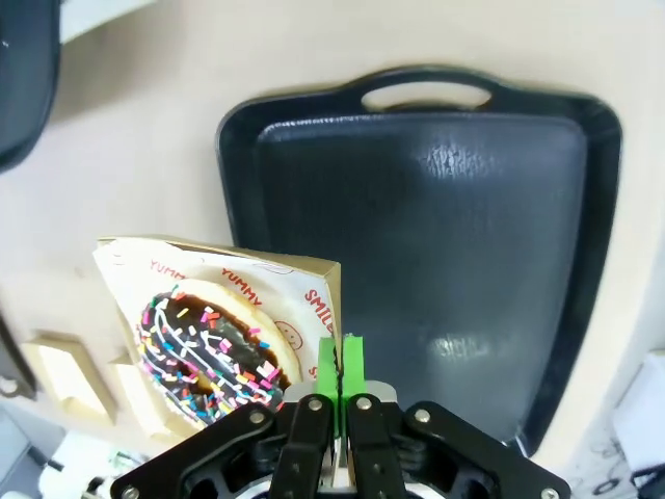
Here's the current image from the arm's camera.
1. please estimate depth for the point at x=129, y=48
234 millimeters
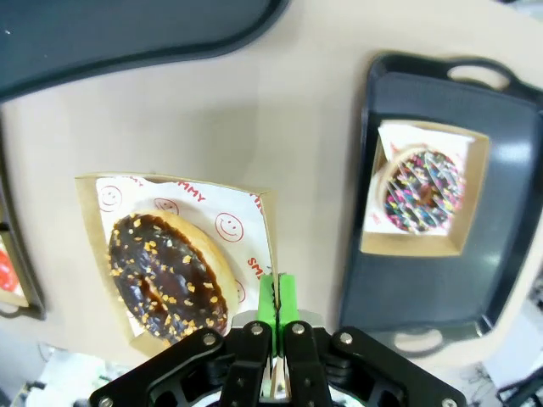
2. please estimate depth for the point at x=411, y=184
283 millimeters
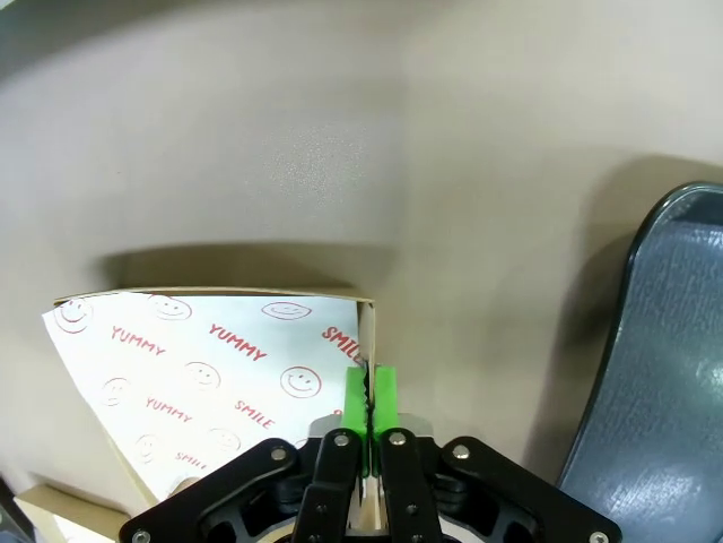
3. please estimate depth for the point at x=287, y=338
146 millimeters
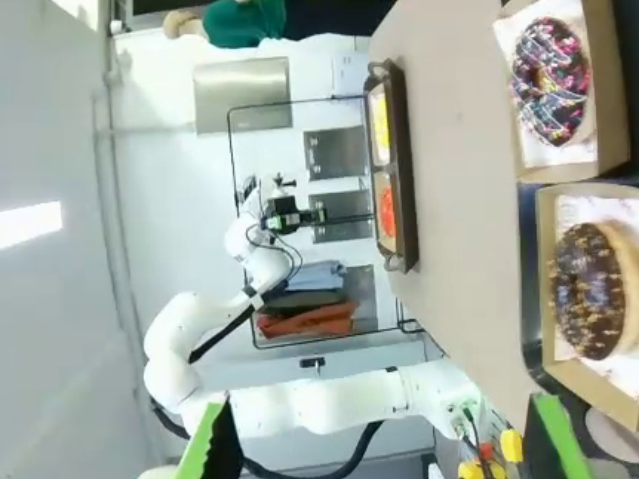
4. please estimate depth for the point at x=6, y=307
2566 millimeters
